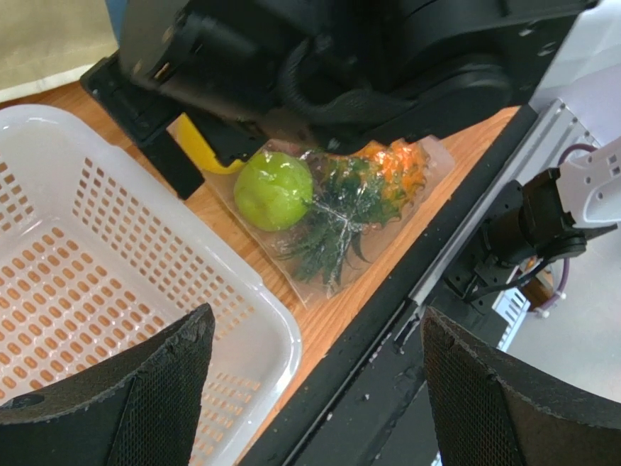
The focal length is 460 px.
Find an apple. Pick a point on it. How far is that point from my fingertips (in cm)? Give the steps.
Where the fingertips would meet: pixel (316, 318), depth ≈ 14.9 cm
Apple: pixel (272, 189), depth ≈ 40.6 cm
Forward = object depth − fingertip depth = 40.6 − 14.9 = 25.7 cm
Right of the fingertips ≈ -4.0 cm
Down from the fingertips ≈ -8.1 cm
Straight-line distance = √(forward² + right² + down²) = √(25.7² + (-4.0)² + (-8.1)²) = 27.2 cm
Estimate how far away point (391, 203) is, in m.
0.47
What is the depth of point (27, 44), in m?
0.35
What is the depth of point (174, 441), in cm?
10.9
